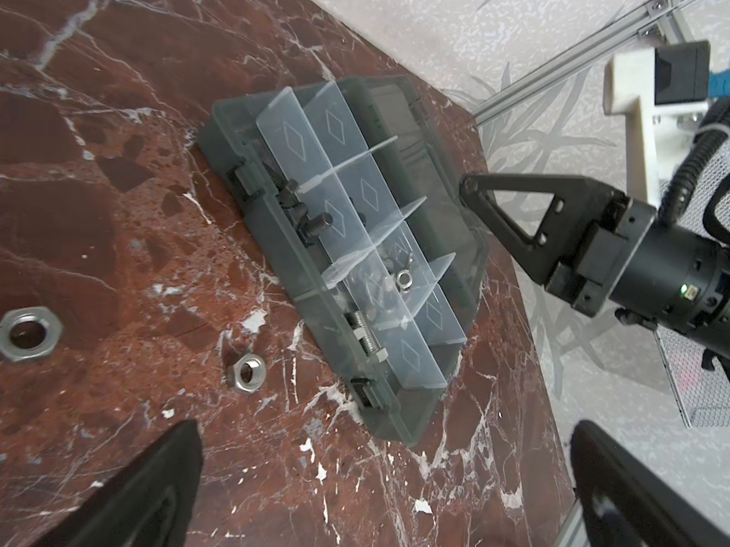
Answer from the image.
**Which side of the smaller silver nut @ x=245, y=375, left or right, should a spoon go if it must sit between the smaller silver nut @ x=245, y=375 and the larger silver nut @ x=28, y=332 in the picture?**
left

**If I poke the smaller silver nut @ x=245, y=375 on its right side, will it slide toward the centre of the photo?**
no

